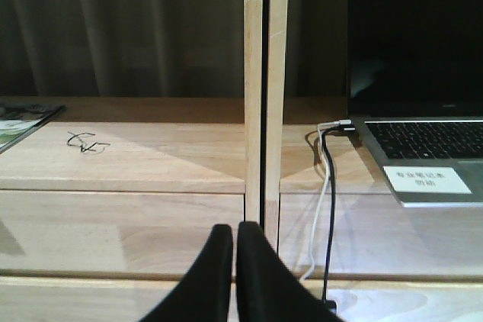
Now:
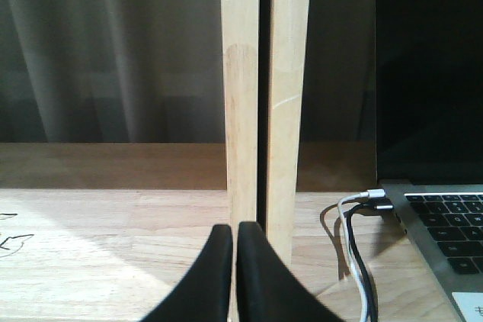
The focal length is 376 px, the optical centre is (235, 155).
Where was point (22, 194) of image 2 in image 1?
[95, 124]
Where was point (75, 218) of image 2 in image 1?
[136, 137]
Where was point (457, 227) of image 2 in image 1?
[396, 138]
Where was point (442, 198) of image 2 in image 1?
[390, 123]
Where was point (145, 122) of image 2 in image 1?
[174, 86]
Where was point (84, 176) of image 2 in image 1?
[136, 116]
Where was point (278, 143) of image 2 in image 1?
[273, 59]
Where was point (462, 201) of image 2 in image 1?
[404, 125]
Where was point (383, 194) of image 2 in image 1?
[350, 122]
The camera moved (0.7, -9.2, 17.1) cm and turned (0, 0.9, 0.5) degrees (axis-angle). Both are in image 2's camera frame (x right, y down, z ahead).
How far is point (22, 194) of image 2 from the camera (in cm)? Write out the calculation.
Match in image 1: (95, 124)
Lens distortion: small
Corrected for the turn = (95, 124) rotated by (0, -0.9, -0.5) degrees = (88, 125)
Parallax in y = 125 - 194 = -69 px
Pixels from centre = 125 - 155 = -30 px
Depth = (focal length * move down - pixels from centre * move ahead) / parallax = (376 * (-9.2) - (-30) * 17.1) / (-69) = (-3459.2 - (-513)) / (-69) = -2946.2 / (-69) = 42.7 cm
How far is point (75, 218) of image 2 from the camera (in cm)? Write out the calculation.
Match in image 1: (136, 137)
Lens distortion: small
Corrected for the turn = (136, 137) rotated by (0, -0.9, -0.5) degrees = (130, 138)
Parallax in y = 138 - 218 = -80 px
Pixels from centre = 138 - 155 = -17 px
Depth = (focal length * move down - pixels from centre * move ahead) / parallax = (376 * (-9.2) - (-17) * 17.1) / (-80) = (-3459.2 - (-290.7)) / (-80) = -3168.5 / (-80) = 39.6 cm
